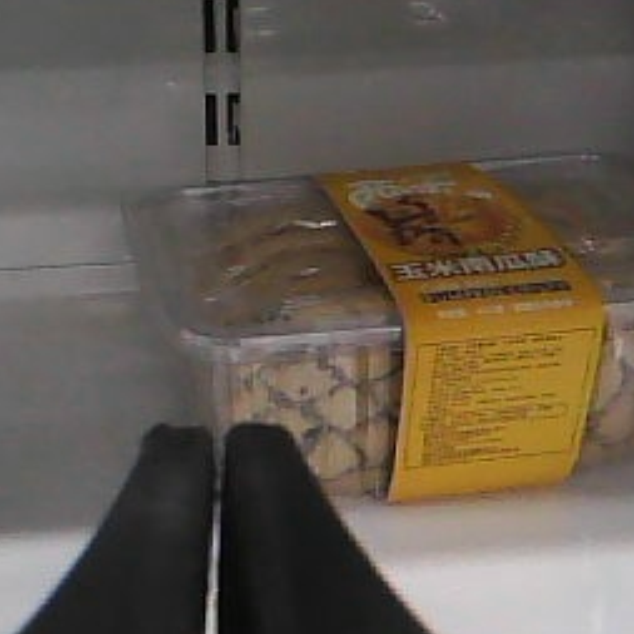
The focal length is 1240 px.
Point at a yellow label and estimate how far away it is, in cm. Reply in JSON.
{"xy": [444, 306], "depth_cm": 44.2}
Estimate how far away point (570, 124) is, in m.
0.649
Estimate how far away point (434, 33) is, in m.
0.626
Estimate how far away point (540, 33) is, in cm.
63.0
